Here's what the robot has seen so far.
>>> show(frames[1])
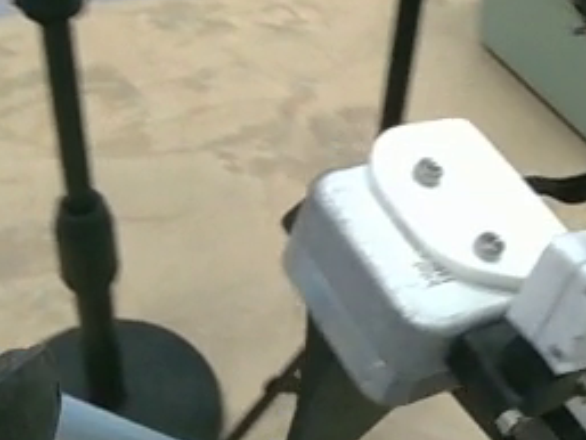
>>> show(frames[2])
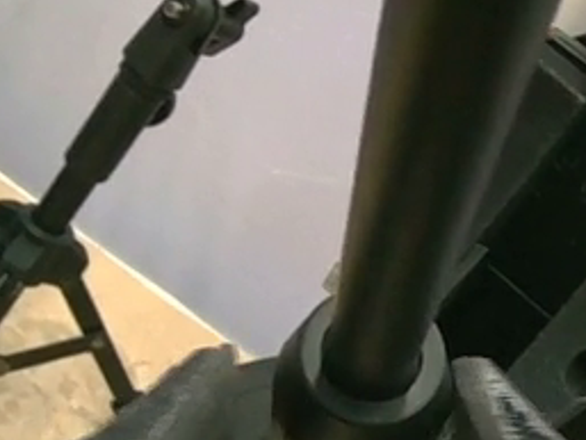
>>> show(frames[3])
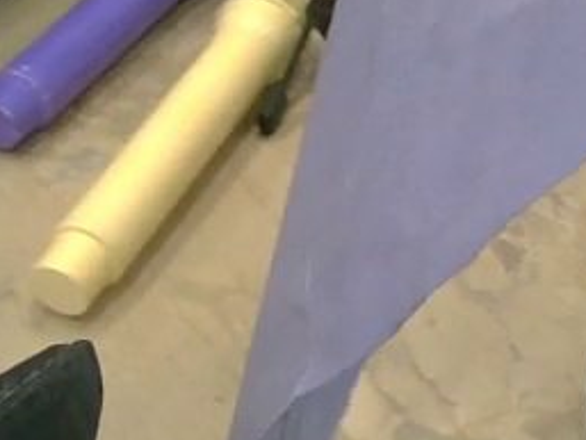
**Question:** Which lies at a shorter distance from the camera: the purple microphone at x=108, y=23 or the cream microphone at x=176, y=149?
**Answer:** cream microphone

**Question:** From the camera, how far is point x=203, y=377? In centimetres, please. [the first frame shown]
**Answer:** 50.8

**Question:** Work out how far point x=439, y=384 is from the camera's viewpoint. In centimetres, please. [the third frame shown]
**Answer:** 38.6

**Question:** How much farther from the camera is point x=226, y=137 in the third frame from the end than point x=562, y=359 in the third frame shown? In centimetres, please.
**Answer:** 25.1

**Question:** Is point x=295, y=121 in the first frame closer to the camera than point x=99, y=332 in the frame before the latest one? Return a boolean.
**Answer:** False

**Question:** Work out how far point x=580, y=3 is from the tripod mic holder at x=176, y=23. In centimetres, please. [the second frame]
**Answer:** 16.9

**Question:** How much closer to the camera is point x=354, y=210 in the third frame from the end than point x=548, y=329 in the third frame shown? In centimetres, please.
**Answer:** 24.1

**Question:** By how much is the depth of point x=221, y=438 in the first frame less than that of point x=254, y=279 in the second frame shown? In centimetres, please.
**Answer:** 13.9

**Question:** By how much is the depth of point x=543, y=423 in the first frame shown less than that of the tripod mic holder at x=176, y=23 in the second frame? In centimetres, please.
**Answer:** 13.1

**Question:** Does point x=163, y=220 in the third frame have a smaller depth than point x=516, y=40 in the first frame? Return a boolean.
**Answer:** True

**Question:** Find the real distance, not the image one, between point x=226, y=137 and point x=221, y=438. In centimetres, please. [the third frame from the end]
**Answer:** 22.8

